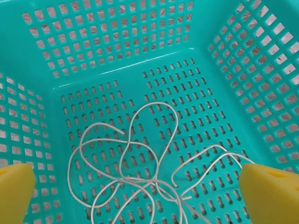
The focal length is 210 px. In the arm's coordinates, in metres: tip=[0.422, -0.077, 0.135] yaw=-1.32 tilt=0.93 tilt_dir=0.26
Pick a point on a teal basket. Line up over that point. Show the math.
Teal basket: pixel (121, 35)
Spot straight below the gripper: (136, 191)
Gap right in the picture: about -0.017 m
Gap up in the picture: about 0.149 m
Picture right, in the arm's axes = (cos(yaw), sin(yaw)) = (cos(-1.32), sin(-1.32)) = (0.248, -0.969)
Picture up, in the arm's axes = (-sin(yaw), cos(yaw)) = (0.969, 0.248)
Move = gap right * picture right + gap up * picture up = -0.017 * (0.248, -0.969) + 0.149 * (0.969, 0.248) = (0.140, 0.053) m
Goal = tip + move = (0.422, -0.077) + (0.140, 0.053) = (0.562, -0.024) m
Length of the move = sqrt(0.140^2 + 0.053^2) = 0.150 m
Lined up already (within 0.02 m)? 0.150 >= 0.02, so no
